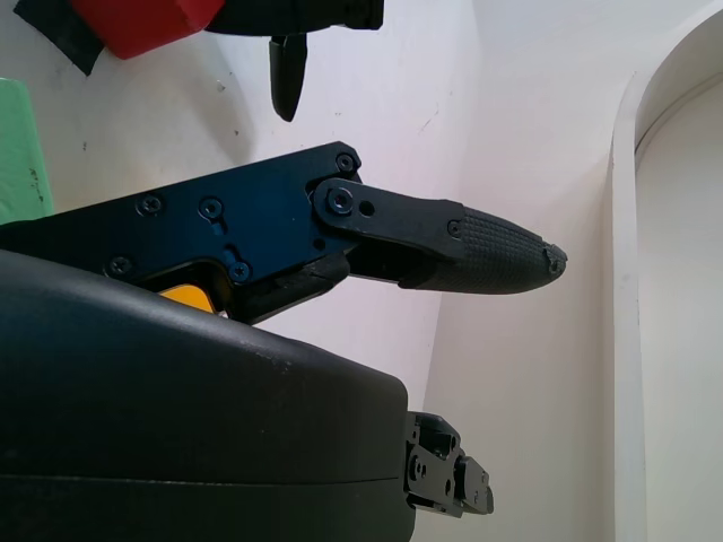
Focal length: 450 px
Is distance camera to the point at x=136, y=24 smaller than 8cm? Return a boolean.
False
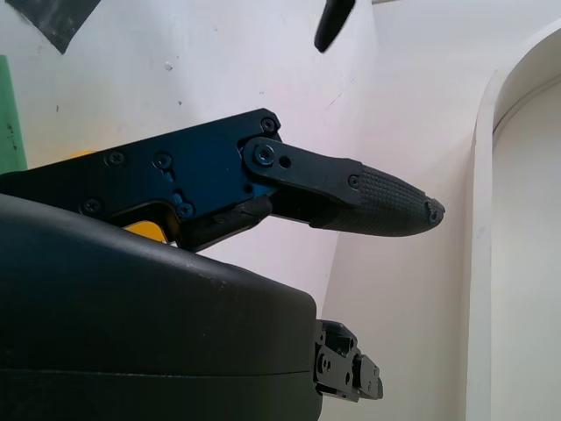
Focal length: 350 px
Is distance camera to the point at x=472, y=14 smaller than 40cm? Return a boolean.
False
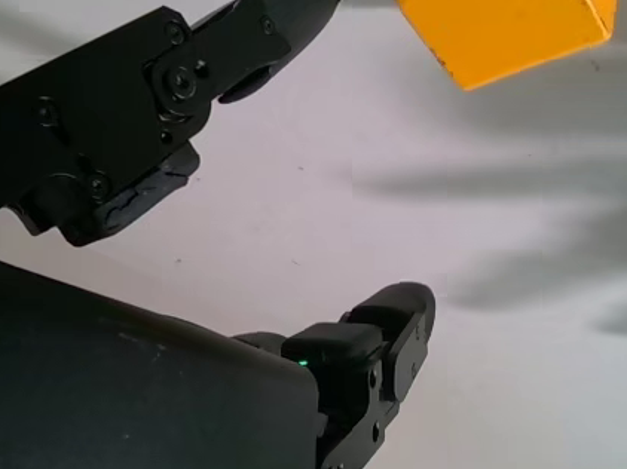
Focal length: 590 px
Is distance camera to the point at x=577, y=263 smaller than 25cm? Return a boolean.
False
